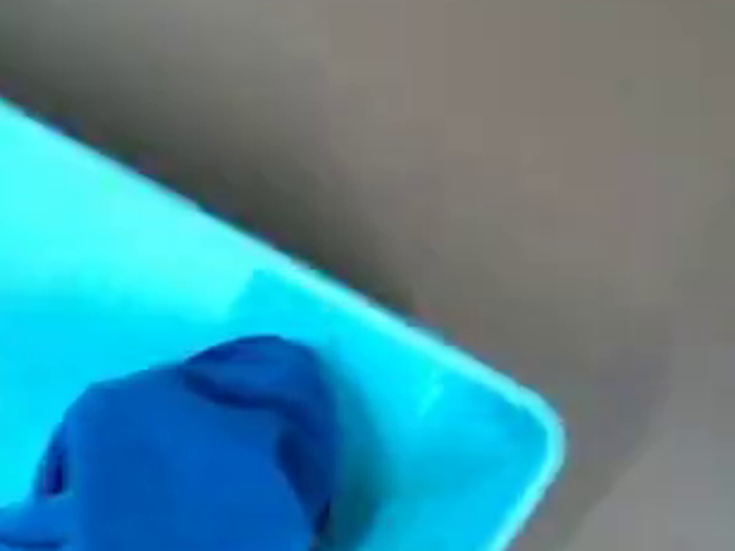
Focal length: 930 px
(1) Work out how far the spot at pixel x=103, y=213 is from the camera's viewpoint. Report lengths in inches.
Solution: 11.9 inches.
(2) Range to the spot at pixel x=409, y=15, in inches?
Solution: 12.2 inches.
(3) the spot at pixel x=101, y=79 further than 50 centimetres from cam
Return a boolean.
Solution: False
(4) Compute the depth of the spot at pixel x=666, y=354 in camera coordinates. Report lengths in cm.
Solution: 32.9 centimetres.
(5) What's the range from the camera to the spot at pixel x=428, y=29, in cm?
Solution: 31.0 centimetres.
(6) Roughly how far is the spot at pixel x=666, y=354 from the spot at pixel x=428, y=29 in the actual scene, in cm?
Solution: 13.6 centimetres.
